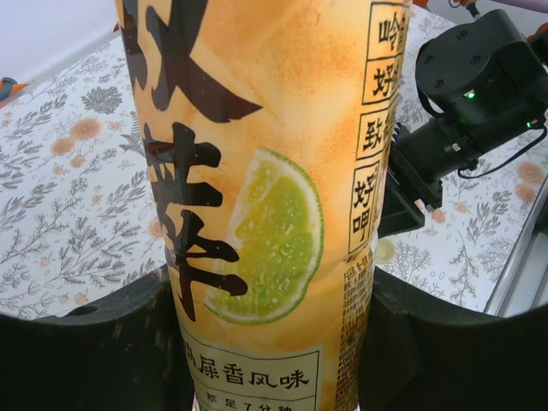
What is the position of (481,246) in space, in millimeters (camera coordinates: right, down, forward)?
(276, 52, 435)

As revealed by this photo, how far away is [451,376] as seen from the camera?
62 millimetres

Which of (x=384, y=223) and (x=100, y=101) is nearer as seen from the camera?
(x=384, y=223)

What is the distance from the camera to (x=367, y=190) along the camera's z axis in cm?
7.9

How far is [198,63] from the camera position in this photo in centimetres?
6.1

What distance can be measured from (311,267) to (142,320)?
42 mm

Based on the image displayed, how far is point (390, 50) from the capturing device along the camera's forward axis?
0.223 ft

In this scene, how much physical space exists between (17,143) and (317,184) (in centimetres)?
55.8

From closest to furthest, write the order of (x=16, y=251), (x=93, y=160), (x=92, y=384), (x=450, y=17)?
(x=92, y=384)
(x=16, y=251)
(x=93, y=160)
(x=450, y=17)

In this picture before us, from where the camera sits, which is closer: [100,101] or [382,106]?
[382,106]

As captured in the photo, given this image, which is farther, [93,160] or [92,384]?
[93,160]

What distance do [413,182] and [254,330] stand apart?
0.30 meters

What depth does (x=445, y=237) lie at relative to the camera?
0.44 metres

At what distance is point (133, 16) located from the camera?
6.3 centimetres

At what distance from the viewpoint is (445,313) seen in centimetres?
7.6

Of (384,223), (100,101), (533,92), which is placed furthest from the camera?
(100,101)

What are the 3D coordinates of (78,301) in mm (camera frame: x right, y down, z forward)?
(-221, 110, 381)

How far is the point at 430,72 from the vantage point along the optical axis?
0.866 feet

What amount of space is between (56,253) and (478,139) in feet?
1.56

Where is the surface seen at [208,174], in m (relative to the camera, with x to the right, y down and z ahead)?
(-0.013, -0.007, 0.070)

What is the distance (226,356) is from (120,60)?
0.60 metres

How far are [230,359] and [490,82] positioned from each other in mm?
266

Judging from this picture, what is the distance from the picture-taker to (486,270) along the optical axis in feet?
1.38
